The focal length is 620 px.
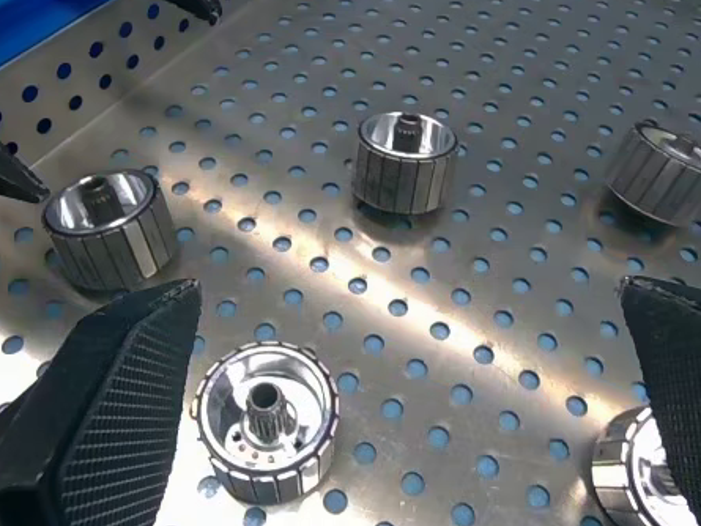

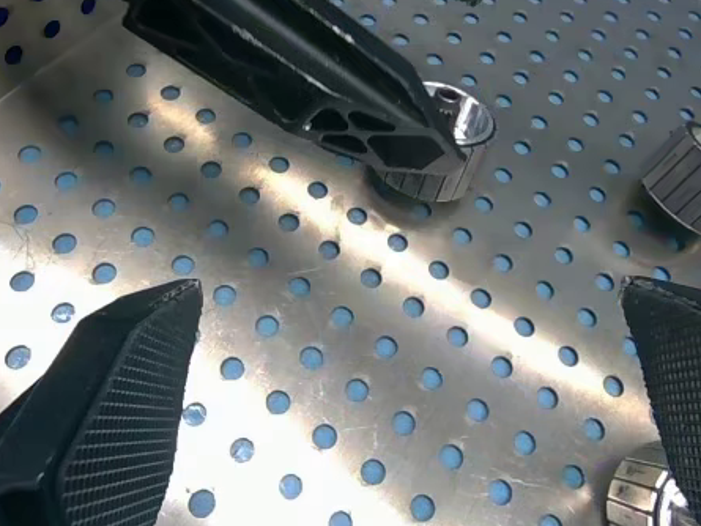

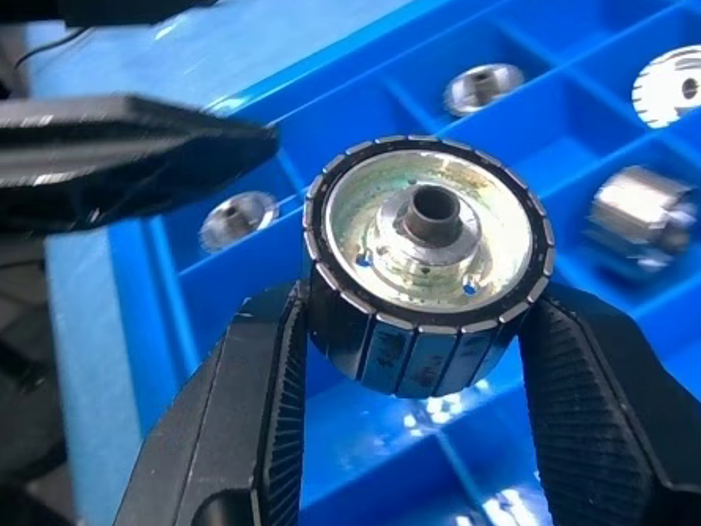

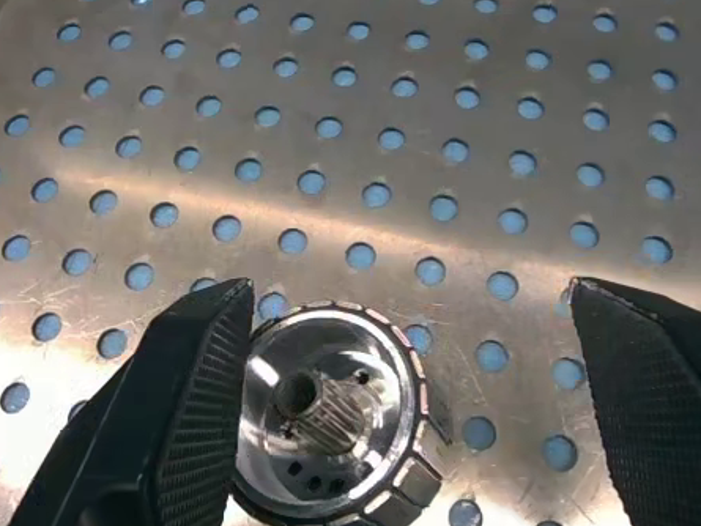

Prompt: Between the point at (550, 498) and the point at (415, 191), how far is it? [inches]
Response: about 3.0 inches

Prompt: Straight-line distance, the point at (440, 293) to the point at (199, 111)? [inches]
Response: about 3.3 inches

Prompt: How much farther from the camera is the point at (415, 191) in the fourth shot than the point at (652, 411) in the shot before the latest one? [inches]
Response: 3.6 inches

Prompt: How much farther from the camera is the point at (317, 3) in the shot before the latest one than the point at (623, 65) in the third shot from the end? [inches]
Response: 5.8 inches

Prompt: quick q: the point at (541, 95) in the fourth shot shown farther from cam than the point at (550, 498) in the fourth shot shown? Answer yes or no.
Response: yes

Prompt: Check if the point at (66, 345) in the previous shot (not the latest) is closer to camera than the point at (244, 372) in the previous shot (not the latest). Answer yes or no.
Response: no

